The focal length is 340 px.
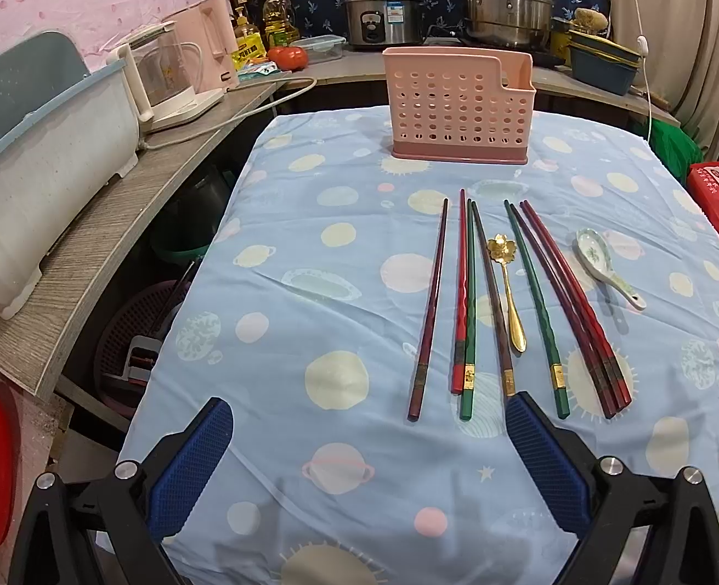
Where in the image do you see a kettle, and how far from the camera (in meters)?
(168,79), 0.472 meters

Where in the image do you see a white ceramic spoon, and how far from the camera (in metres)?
(604, 268), 0.256 metres

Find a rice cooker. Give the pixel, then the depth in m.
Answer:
(381, 10), 0.719 m

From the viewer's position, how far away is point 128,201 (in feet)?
1.125

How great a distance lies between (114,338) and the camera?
537 mm

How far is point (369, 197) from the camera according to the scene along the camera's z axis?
366mm

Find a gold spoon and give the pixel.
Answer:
(508,287)

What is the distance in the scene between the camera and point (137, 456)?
20.3 cm

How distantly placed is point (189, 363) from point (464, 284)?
0.780 ft

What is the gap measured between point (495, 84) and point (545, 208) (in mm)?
155

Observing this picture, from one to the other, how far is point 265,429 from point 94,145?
42.3 cm

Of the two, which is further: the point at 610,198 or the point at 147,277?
the point at 147,277

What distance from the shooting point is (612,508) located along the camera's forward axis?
4.6 centimetres

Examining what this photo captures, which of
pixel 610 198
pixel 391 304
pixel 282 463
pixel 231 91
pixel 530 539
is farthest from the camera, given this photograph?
pixel 231 91

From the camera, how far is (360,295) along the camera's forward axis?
27.5cm

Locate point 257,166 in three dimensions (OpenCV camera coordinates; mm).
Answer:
(-153, -189, 465)

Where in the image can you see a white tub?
(20,183)

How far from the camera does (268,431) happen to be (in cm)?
21.0

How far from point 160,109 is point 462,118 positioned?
537 millimetres

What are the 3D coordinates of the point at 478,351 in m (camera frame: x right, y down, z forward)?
(0.085, 0.042, 0.229)

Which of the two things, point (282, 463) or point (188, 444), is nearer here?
point (188, 444)

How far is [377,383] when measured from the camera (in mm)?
224

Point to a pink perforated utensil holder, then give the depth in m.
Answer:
(460, 104), 0.343 m
